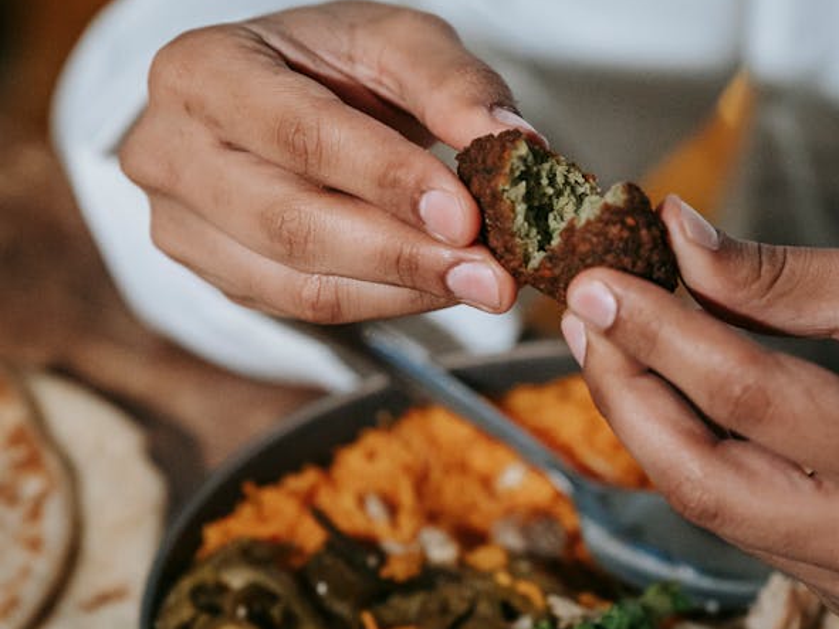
From this vantage point, how far off is the metal spoon (mm)?

583 mm

